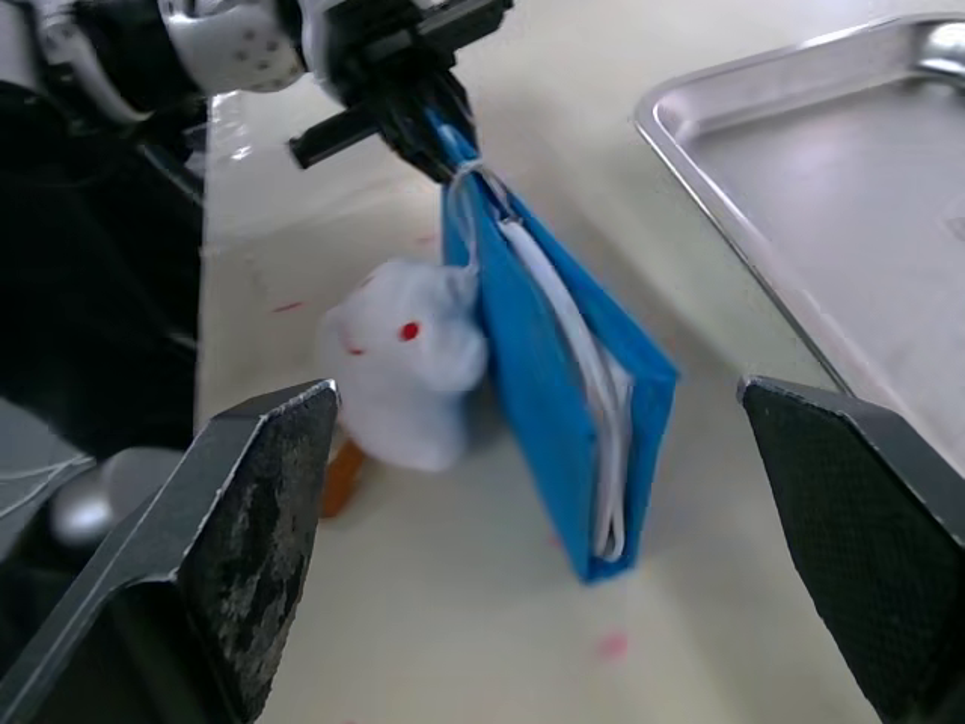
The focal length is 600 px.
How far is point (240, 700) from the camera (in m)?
0.06
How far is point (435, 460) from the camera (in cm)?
20.9
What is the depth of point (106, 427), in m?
0.84
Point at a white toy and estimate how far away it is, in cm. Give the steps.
Position in the image: (403, 353)
Opposite edges: (385, 461), (416, 261)
Size in pixels = √((416 - 385)² + (461 - 261)²) = 202 px
Actual size ≈ 7.1 cm
Distance from the camera = focal length · actual size / size in pixels = 600 · 7.1 / 202 = 21.1 cm
